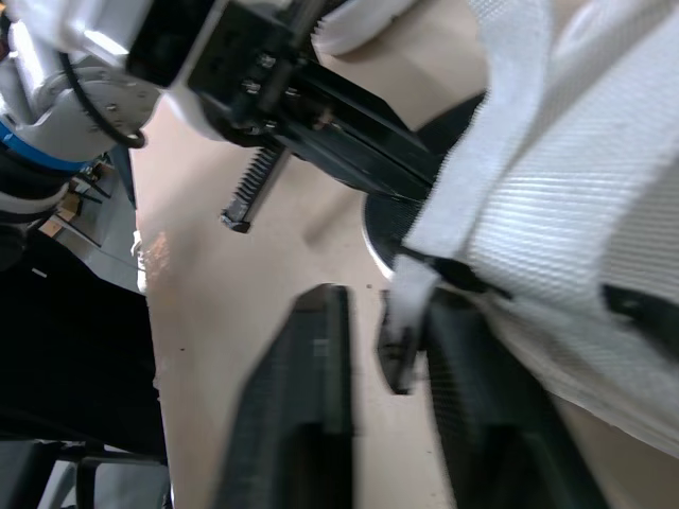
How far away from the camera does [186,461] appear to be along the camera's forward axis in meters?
0.194

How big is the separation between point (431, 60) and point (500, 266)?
0.204m

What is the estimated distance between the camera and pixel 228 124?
159 mm

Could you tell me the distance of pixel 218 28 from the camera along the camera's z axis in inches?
5.34

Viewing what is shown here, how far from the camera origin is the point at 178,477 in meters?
0.192

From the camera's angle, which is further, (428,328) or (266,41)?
(266,41)

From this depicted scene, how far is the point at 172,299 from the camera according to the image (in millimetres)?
267

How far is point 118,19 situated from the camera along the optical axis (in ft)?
0.403

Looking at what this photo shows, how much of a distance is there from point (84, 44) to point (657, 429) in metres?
0.188

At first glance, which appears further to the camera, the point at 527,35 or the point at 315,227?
the point at 315,227

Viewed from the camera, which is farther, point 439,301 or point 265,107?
point 265,107

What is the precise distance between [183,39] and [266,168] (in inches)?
2.17

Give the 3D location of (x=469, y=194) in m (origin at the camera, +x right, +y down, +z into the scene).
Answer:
(0.026, -0.012, 0.083)

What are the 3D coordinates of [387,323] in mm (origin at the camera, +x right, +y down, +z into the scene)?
(10, 14, 87)

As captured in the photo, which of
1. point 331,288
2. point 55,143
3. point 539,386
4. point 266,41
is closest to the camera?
point 539,386

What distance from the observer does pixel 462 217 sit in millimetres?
82

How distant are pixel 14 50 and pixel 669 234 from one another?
27.6 cm

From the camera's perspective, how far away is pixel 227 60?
0.449 ft

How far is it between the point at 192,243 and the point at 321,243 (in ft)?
0.390

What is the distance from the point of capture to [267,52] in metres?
0.136

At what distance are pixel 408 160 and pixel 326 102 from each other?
37 mm

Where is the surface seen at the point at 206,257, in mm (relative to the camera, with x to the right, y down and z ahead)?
(-88, 1, 267)

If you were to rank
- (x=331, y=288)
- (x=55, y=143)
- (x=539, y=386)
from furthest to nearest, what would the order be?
1. (x=55, y=143)
2. (x=331, y=288)
3. (x=539, y=386)
